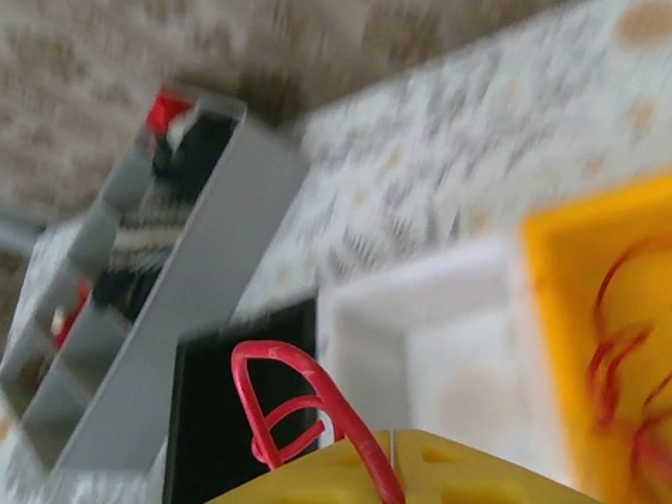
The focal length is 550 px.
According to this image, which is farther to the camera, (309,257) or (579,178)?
(309,257)

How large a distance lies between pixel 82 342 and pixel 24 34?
0.858 ft

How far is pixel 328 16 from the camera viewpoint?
1.401ft

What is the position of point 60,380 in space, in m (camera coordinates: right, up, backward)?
(-0.225, -0.105, -0.471)

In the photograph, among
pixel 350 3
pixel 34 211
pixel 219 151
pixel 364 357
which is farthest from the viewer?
pixel 34 211

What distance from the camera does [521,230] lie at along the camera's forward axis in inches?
9.84

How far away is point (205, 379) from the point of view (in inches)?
14.77

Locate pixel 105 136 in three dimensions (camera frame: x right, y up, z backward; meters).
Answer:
(-0.247, 0.125, -0.613)

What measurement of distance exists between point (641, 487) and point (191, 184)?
365 millimetres

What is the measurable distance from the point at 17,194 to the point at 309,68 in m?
0.488

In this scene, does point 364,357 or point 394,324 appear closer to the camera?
point 364,357

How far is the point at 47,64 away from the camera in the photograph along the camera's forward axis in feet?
1.683

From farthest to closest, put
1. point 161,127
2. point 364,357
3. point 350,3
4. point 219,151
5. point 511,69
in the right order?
point 161,127 → point 219,151 → point 350,3 → point 511,69 → point 364,357

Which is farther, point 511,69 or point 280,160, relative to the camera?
point 280,160

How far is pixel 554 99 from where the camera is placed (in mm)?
354

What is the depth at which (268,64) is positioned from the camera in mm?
483

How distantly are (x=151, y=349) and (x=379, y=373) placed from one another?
0.641 feet

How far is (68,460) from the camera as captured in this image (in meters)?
0.415

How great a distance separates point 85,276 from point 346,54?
299mm

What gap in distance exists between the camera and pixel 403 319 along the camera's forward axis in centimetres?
33.7

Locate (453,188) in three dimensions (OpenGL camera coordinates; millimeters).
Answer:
(83, 44, -380)

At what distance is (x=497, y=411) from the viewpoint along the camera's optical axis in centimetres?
30.5

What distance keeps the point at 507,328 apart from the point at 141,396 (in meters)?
0.285
